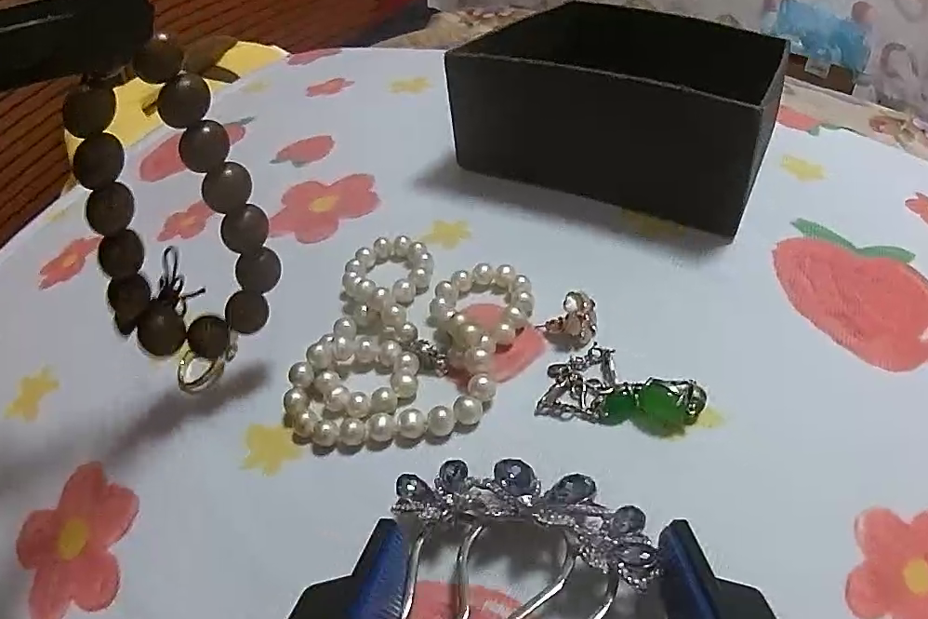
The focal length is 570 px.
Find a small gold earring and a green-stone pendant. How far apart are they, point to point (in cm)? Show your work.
Small gold earring: at (577, 315), depth: about 17.1 cm
Green-stone pendant: at (633, 403), depth: about 15.7 cm
Offset across the image: about 3.0 cm
Depth offset = 17.1 - 15.7 = 1.4 cm
Total distance = sqrt(offset across the image^2 + depth offset^2) = sqrt(3.0^2 + 1.4^2) = 3.3 cm
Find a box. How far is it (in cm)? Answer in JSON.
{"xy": [610, 114], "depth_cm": 19.3}
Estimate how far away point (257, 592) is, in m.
0.124
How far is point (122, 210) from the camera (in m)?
0.105
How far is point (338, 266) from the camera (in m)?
0.203
